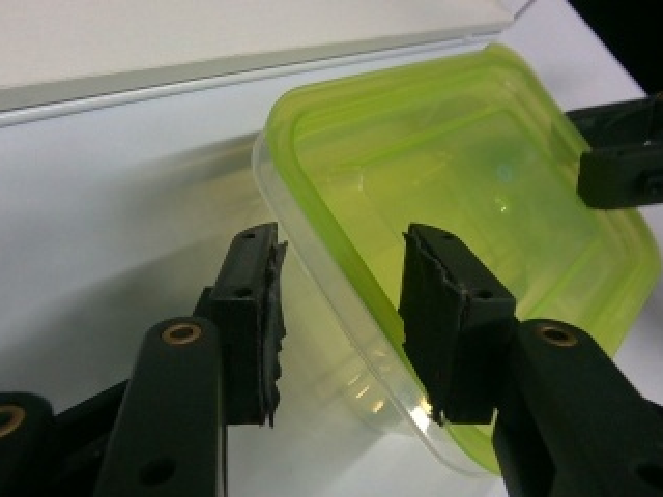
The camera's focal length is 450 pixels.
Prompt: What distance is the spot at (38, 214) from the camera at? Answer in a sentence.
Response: The spot at (38, 214) appears at a camera distance of 118mm.

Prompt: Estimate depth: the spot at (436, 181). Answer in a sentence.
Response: The z-distance from the camera to the spot at (436, 181) is 183mm.

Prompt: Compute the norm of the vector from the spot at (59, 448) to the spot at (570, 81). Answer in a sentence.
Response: From the spot at (59, 448) to the spot at (570, 81) it is 399mm.

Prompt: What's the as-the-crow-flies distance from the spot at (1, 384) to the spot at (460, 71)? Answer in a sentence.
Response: Between the spot at (1, 384) and the spot at (460, 71), the distance is 181mm.

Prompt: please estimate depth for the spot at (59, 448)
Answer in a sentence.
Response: From the lens, the spot at (59, 448) is about 59mm away.

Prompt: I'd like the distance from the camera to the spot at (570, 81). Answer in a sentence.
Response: The range from the camera to the spot at (570, 81) is 354mm.

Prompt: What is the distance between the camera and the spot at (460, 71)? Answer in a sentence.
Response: Seen from the camera, the spot at (460, 71) lies at a depth of 179mm.

